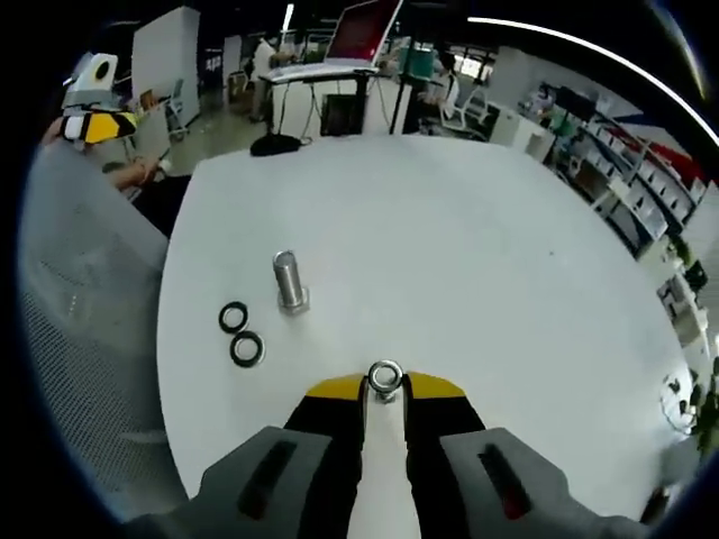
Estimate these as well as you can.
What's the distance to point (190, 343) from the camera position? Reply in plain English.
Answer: From the look of it, point (190, 343) is 174 mm from the camera.
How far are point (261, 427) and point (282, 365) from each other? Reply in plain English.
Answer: The distance separating point (261, 427) and point (282, 365) is roughly 60 mm.
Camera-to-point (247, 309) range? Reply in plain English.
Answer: The depth of point (247, 309) is 211 mm.
